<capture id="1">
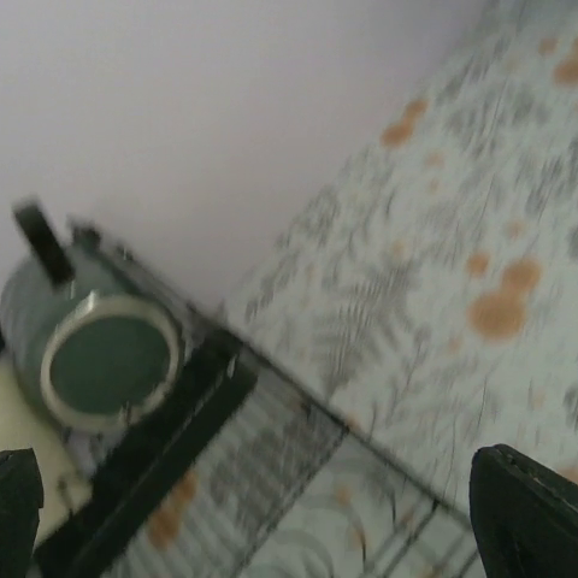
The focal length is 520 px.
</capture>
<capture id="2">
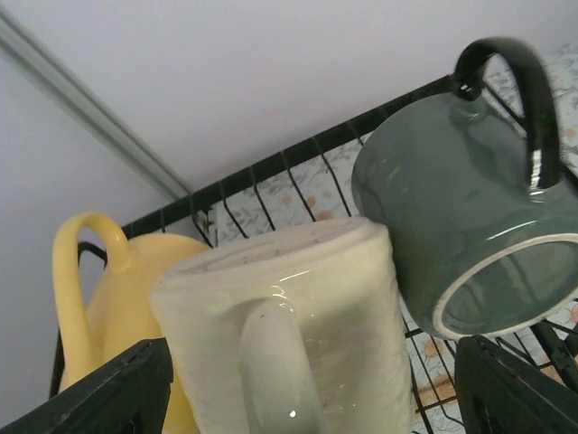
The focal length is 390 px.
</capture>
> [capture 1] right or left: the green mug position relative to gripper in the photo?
left
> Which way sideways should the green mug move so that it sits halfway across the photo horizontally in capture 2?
left
